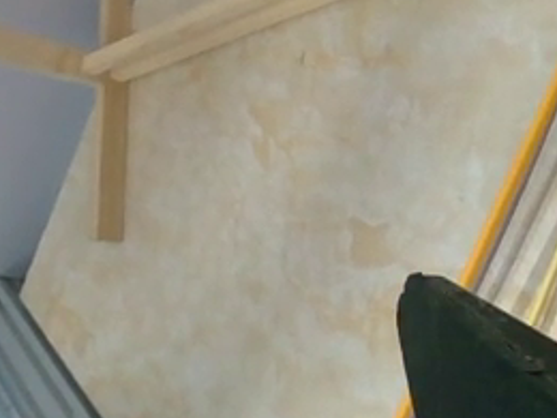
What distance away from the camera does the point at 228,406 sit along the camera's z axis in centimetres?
61.4

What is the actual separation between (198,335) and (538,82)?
0.949ft

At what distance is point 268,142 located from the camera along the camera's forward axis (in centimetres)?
61.7

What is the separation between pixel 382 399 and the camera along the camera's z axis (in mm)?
526

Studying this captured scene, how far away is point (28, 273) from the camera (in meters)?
0.817

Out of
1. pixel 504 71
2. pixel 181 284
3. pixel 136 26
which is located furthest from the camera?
pixel 136 26

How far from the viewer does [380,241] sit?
0.541 metres

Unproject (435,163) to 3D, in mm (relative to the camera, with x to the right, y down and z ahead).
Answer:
(84, -25, 520)

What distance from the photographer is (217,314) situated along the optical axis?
2.071 ft

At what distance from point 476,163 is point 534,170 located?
0.034 m

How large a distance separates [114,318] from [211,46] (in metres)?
0.223

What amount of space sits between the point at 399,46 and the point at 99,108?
0.912 feet

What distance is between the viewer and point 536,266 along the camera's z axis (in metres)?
0.471

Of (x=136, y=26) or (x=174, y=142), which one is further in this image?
(x=136, y=26)

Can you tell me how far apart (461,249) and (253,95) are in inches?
7.80

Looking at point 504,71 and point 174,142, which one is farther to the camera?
point 174,142

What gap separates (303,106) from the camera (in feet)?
1.959

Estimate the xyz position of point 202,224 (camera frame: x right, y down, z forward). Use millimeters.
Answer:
(-55, 10, 655)

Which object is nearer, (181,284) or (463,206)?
(463,206)

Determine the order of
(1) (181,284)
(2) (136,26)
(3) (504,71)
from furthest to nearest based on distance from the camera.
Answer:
(2) (136,26) → (1) (181,284) → (3) (504,71)

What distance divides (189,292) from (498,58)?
27.5cm

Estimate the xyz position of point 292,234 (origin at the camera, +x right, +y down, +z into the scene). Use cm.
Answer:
(0.7, 1.5, 59.0)

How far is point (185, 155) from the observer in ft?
2.225
